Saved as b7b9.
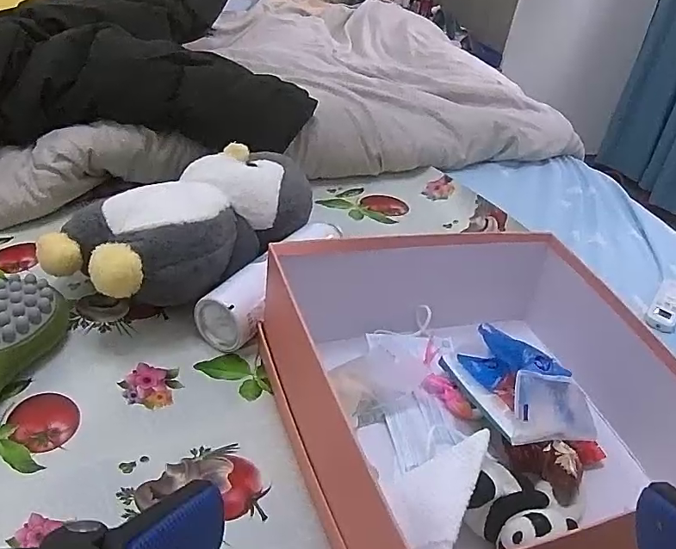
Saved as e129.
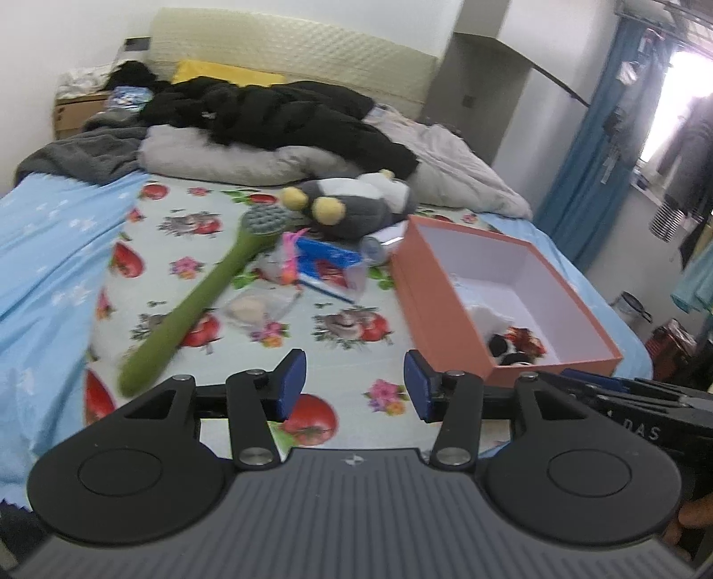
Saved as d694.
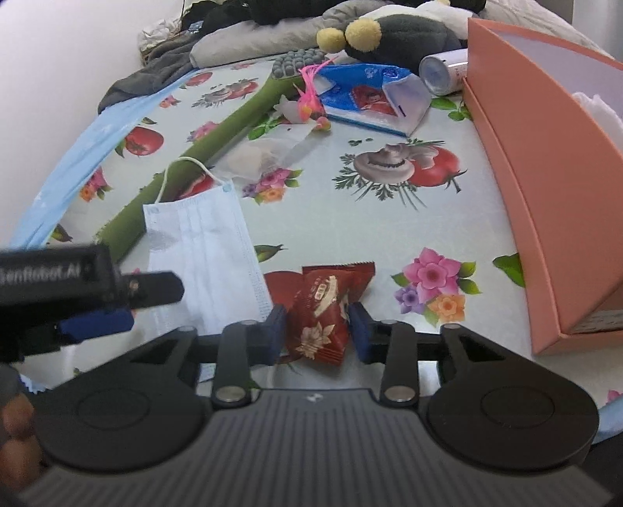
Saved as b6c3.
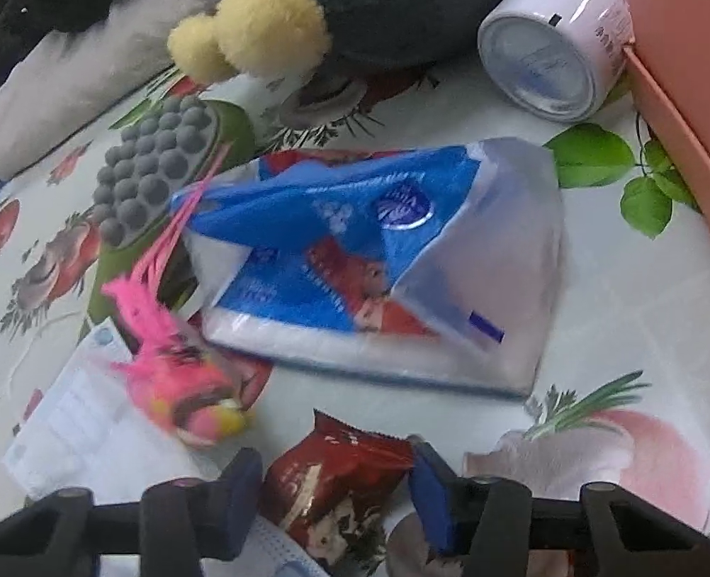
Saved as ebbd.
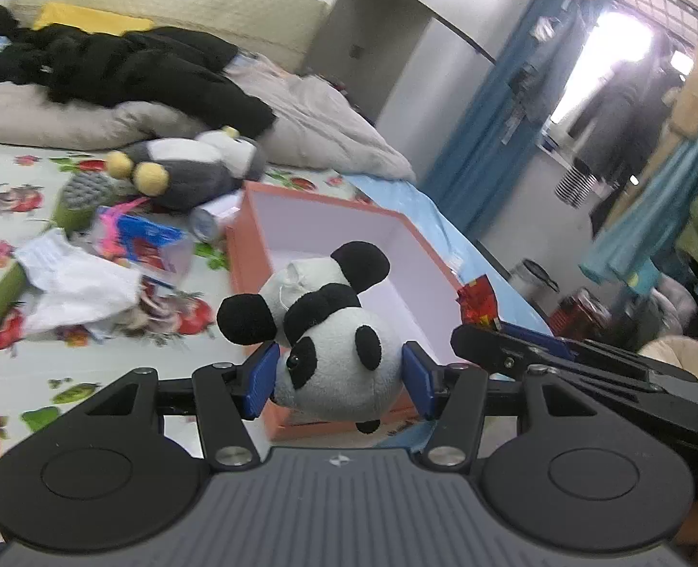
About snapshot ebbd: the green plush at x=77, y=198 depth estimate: 41 cm
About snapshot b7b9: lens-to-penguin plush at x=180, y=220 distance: 61 cm
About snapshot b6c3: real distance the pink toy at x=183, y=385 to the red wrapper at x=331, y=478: 6 cm
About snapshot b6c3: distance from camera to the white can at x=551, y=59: 19 cm
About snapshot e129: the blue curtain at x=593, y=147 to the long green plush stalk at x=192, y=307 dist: 276 cm
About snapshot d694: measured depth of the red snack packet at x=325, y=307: 14 cm
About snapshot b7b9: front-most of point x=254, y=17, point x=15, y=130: point x=15, y=130
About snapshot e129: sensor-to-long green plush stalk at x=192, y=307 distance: 40 cm
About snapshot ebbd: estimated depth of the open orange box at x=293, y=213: 58 cm
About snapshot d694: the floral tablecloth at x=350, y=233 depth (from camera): 22 cm
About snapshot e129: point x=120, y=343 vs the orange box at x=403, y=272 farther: the orange box at x=403, y=272
